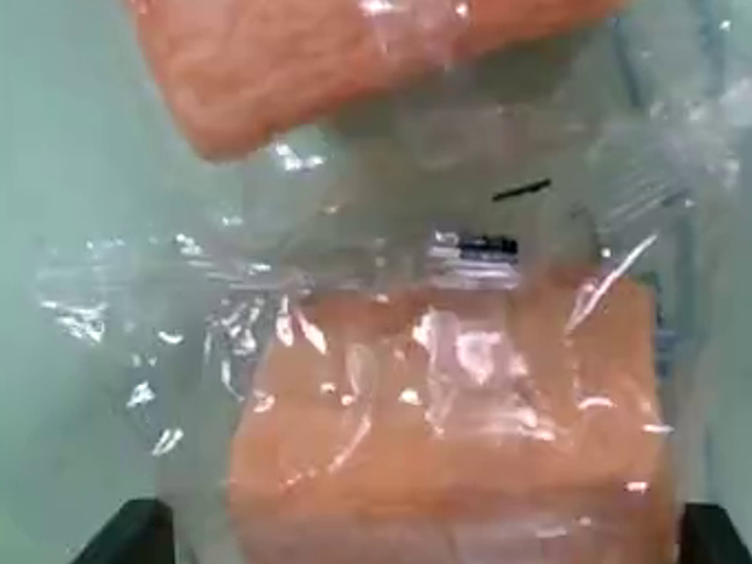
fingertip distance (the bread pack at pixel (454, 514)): 3 centimetres.
